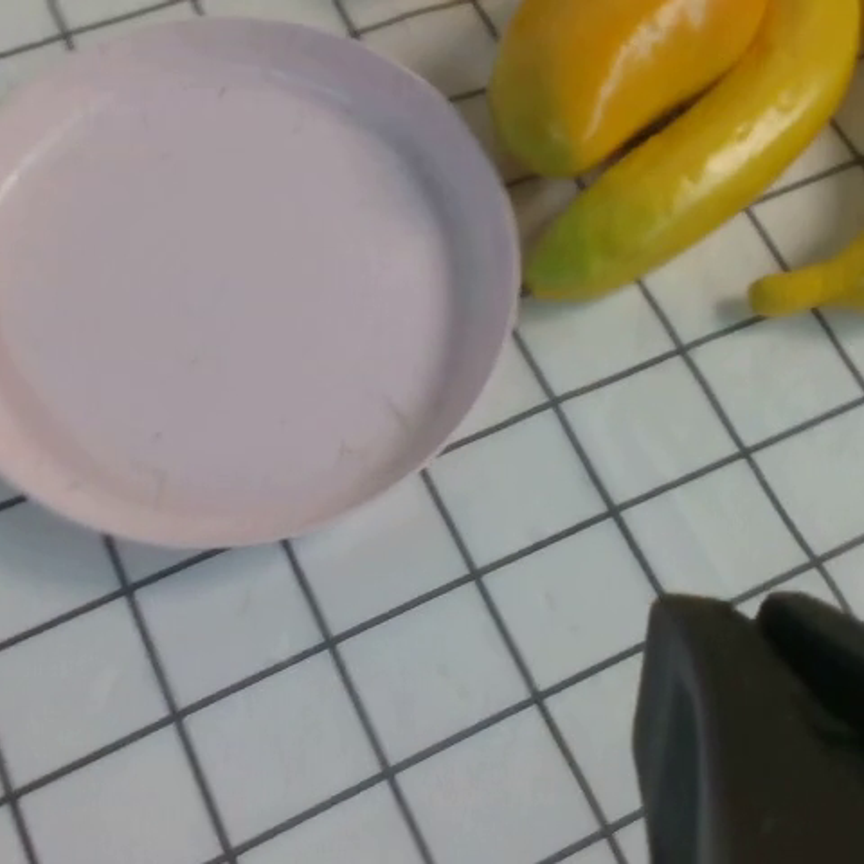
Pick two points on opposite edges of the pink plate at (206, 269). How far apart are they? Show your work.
Actual size ~ 17.3 cm
Edge pixels: (88, 51), (345, 514)
Size in pixels = sqrt((345 - 88)**2 + (514 - 51)**2) = 530 px
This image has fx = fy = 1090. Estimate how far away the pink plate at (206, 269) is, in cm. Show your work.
Depth = focal length * actual size / size in pixels = 1090 * 17.3 / 530 = 35.6 cm
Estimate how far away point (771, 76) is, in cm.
34.2
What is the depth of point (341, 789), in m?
0.30
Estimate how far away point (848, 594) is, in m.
0.32
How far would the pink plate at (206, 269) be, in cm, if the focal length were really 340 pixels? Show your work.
Depth = focal length * actual size / size in pixels = 340 * 17.3 / 530 = 11.1 cm
